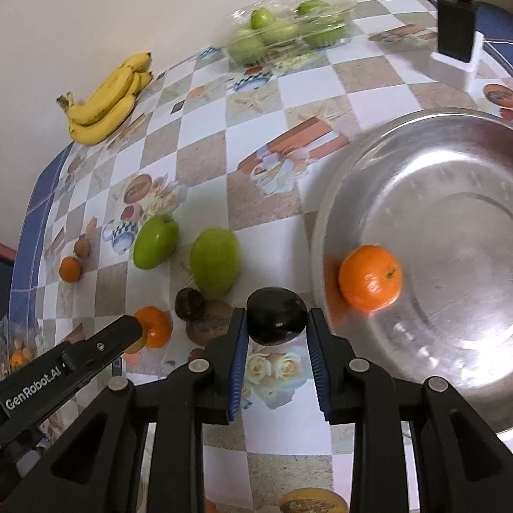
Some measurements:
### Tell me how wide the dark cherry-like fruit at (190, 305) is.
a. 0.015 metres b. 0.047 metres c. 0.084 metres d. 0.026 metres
d

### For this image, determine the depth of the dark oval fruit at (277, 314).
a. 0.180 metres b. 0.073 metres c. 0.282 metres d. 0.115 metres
d

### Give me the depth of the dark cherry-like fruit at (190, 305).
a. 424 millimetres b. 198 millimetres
b

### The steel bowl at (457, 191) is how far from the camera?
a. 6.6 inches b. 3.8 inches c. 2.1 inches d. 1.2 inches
a

